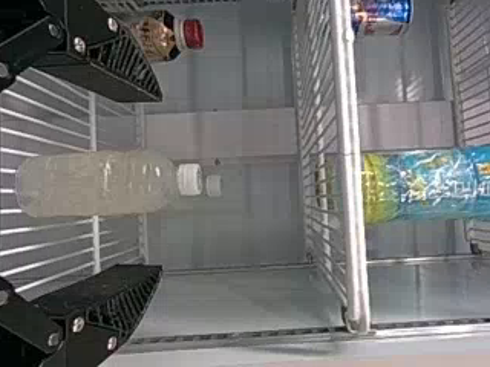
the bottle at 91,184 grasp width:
5.7 centimetres.
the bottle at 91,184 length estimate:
16.0 centimetres.
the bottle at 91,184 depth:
28.7 centimetres.
